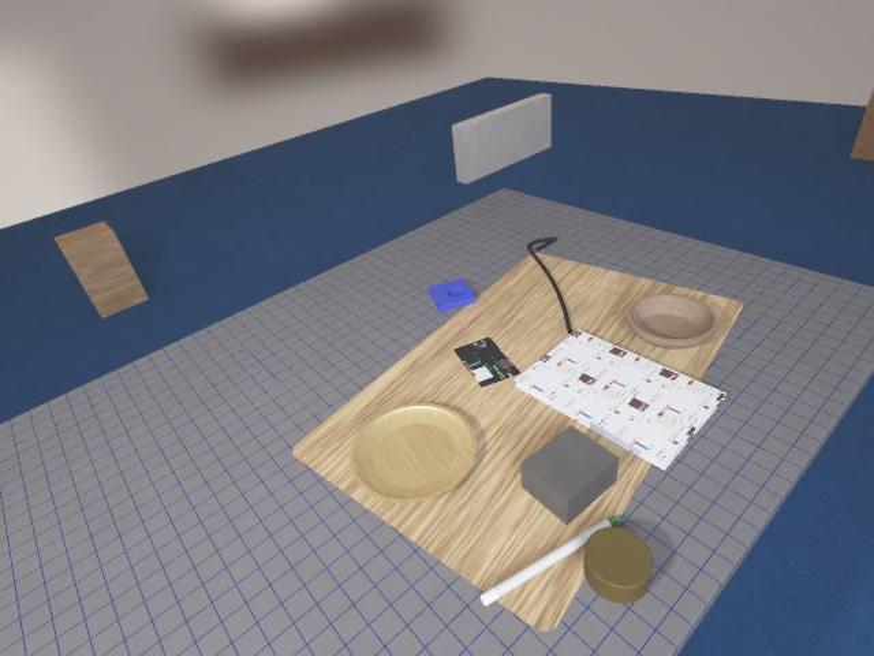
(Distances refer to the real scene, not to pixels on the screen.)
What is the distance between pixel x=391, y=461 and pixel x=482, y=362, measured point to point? 18.4 centimeters
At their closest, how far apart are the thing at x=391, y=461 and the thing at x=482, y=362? 5.8 centimeters
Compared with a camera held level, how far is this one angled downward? 35 deg
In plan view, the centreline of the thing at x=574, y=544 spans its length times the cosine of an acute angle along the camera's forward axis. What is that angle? 67 deg
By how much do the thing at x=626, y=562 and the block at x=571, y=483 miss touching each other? 2.9 centimeters
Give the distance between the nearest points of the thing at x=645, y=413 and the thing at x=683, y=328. 2.2 centimeters
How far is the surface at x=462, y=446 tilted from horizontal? 21 deg
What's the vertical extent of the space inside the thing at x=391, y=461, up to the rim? 0.8 centimeters
